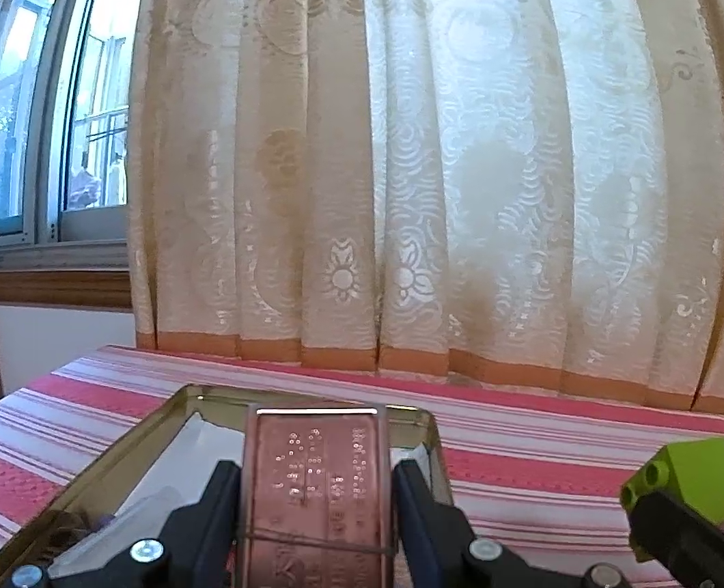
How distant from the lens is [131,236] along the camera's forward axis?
499 mm

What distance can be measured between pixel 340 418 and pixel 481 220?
0.423 meters

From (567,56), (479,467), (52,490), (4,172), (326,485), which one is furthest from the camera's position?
(4,172)

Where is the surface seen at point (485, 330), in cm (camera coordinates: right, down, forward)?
(15.5, 4.2, 50.5)

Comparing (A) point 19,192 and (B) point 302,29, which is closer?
(B) point 302,29

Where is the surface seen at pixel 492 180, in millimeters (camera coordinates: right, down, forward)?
(157, -140, 475)

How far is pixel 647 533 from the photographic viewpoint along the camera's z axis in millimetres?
89

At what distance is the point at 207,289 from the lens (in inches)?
20.03

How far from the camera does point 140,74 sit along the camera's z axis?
1.474 feet

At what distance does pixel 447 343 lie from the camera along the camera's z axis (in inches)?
19.82

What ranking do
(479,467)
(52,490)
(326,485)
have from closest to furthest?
(326,485) < (52,490) < (479,467)

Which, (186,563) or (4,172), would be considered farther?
(4,172)

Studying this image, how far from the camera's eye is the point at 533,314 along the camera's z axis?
48.3 cm

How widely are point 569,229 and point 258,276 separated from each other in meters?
0.382

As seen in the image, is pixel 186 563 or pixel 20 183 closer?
pixel 186 563

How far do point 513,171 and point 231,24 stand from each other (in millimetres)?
381

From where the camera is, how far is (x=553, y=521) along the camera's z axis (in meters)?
0.250

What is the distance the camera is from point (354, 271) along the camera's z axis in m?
0.492

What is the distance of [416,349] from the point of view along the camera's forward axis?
504 millimetres

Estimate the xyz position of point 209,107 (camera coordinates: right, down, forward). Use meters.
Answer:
(-0.176, -0.235, 0.451)

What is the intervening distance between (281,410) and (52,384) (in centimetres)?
42.7

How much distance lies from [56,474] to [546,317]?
532 millimetres

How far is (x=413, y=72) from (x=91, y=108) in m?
0.660
